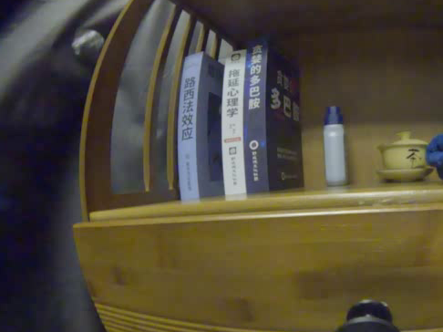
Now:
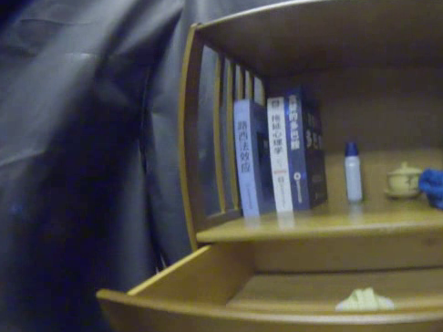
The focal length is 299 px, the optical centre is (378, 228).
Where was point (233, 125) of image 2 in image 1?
[179, 83]
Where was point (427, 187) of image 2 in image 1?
[442, 155]
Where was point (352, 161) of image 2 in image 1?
[333, 130]
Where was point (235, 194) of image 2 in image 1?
[171, 171]
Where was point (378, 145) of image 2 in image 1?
[370, 118]
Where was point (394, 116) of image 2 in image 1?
[391, 83]
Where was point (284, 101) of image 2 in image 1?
[247, 53]
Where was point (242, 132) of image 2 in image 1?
[189, 91]
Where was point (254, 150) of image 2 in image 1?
[202, 113]
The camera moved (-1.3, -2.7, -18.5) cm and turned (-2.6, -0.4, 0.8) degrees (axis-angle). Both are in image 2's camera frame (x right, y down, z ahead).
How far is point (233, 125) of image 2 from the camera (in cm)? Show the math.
Match in image 1: (179, 83)
Lens distortion: too large to triangulate
Estimated depth ≈ 48.8 cm
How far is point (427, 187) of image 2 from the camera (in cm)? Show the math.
Match in image 1: (442, 155)
Lens distortion: too large to triangulate
Estimated depth ≈ 50.1 cm
